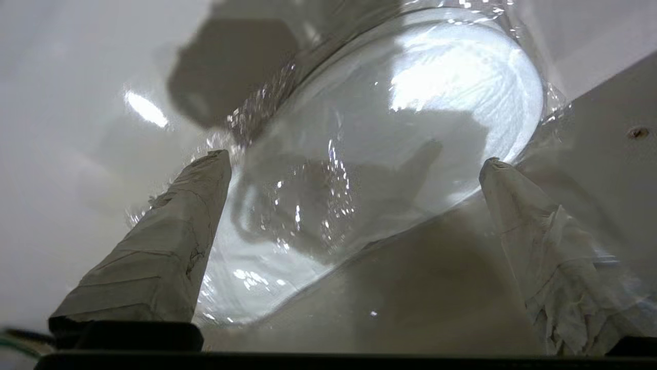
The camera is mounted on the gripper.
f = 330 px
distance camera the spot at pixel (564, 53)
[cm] 15.2cm, roughly.
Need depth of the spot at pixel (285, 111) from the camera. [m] It's 0.150m away.
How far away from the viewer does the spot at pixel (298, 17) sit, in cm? Maybe 13.9cm.
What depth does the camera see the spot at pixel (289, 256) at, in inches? Close to 8.0in.
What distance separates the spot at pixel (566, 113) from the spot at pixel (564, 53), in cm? About 3.5cm apart.
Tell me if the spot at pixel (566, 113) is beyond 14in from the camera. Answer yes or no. No
